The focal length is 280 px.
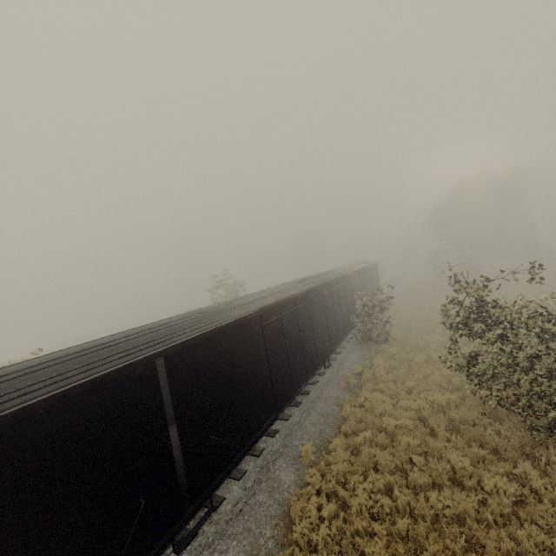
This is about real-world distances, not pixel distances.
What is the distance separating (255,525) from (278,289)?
7899mm

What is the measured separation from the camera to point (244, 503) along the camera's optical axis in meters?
7.54

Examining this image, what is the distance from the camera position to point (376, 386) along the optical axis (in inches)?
515

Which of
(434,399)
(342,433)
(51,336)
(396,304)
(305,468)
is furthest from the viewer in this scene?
(51,336)

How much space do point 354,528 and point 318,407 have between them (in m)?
5.12

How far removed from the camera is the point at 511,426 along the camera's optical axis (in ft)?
29.5

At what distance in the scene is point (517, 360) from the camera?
8.21 meters

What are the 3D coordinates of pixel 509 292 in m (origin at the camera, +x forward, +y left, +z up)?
(26.83, -22.34, -1.38)

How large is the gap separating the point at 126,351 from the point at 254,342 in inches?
157

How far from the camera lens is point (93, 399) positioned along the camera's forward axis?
4.66 meters

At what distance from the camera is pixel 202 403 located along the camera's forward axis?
666cm

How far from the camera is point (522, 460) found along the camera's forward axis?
7.80 meters

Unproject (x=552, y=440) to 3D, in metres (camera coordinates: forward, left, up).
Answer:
(8.22, -8.10, -4.79)

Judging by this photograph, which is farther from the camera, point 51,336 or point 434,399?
point 51,336

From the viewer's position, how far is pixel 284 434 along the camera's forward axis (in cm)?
1012

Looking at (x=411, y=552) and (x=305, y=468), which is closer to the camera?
(x=411, y=552)

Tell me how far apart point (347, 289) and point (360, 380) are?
20.6 ft

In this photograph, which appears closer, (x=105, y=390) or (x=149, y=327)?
(x=105, y=390)

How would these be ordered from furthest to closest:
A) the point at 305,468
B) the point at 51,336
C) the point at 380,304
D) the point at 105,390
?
the point at 51,336, the point at 380,304, the point at 305,468, the point at 105,390

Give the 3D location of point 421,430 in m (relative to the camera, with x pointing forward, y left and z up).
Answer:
(9.89, -5.12, -5.42)
